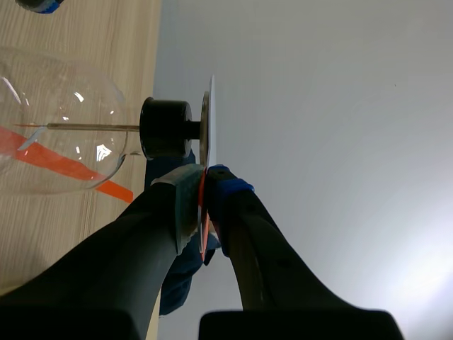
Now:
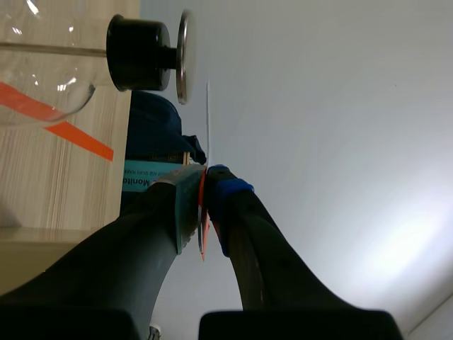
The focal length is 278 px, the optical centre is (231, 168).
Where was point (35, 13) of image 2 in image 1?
[81, 101]
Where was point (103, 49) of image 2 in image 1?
[136, 125]
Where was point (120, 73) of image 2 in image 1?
[150, 145]
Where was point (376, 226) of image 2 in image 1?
[396, 255]
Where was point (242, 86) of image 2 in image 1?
[251, 123]
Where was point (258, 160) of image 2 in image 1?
[271, 193]
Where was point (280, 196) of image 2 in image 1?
[294, 228]
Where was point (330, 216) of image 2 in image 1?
[347, 246]
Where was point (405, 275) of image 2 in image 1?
[434, 307]
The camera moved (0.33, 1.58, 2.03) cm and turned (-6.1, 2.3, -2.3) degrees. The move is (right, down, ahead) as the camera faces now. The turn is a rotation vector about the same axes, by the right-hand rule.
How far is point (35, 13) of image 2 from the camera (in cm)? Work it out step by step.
In image 1: (81, 101)
Lens distortion: small
With the camera's turn undone = (81, 101) rotated by (6.1, -2.3, 2.3) degrees = (64, 60)
Shift in y = 60 - 13 = 47 px
Pixels from centre = 60 - 168 = -108 px
Depth = (focal length * move down - pixels from centre * move ahead) / shift = (278 * 1.58 - (-108) * 2.03) / 47 = (439.24 - (-219.24)) / 47 = 658.48 / 47 = 14.0 cm
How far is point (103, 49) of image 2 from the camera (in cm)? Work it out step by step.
In image 1: (136, 125)
Lens distortion: small
With the camera's turn undone = (136, 125) rotated by (6.1, -2.3, 2.3) degrees = (123, 89)
Shift in y = 89 - 49 = 40 px
Pixels from centre = 89 - 168 = -79 px
Depth = (focal length * move down - pixels from centre * move ahead) / shift = (278 * 1.58 - (-79) * 2.03) / 40 = (439.24 - (-160.37)) / 40 = 599.61 / 40 = 15.0 cm
